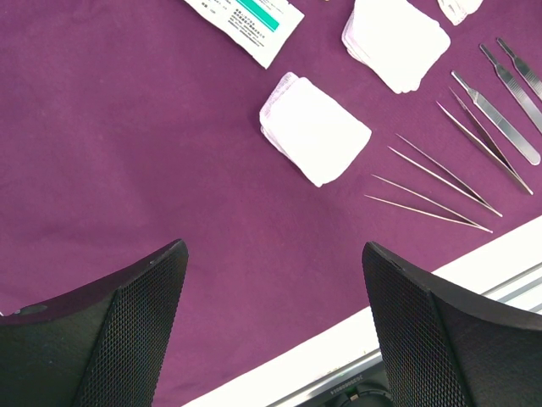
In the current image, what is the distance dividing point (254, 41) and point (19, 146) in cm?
17.1

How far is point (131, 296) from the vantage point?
0.095m

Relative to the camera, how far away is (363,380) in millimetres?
313

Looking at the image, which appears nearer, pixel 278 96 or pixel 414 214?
pixel 278 96

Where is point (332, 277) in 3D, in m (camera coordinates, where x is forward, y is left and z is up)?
(0.282, -0.047, -0.061)

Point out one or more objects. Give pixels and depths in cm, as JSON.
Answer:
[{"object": "packet", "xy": [246, 18], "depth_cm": 22.3}, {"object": "cloth", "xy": [126, 153], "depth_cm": 23.1}]

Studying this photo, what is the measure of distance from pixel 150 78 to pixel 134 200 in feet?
0.278

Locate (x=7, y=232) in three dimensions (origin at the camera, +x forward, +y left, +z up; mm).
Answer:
(222, 183, -18)

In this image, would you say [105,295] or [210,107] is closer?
[105,295]

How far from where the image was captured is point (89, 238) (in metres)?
0.230

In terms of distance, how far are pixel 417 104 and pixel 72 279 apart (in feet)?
0.954

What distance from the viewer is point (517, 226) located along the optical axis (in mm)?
303

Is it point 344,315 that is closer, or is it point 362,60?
point 362,60

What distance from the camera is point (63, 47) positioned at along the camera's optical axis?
0.210m

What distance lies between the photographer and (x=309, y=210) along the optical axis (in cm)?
26.4

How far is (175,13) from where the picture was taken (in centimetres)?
21.9

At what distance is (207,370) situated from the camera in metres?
0.279

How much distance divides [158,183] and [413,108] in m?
0.204
